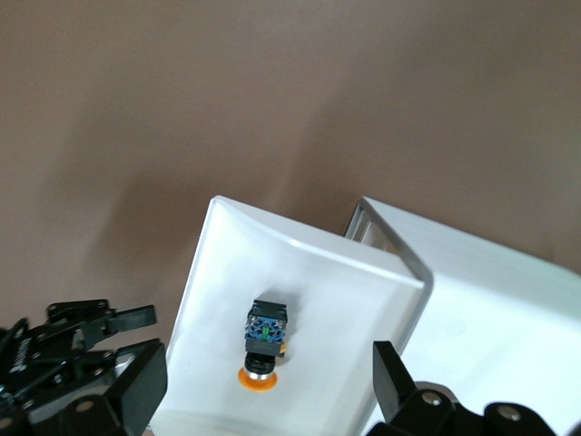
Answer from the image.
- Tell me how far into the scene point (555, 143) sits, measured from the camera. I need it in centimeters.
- Maybe 50.5cm.
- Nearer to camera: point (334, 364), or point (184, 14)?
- Closer: point (334, 364)
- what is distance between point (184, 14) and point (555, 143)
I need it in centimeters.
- Just about 54.5cm.
